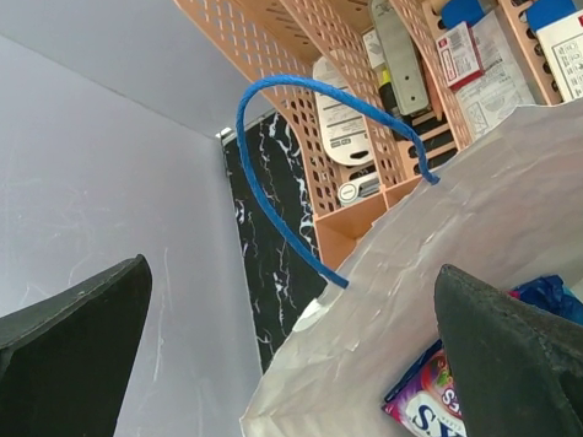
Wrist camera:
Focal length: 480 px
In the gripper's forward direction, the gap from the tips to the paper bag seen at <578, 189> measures 12.7 cm.
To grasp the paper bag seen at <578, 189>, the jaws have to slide right.
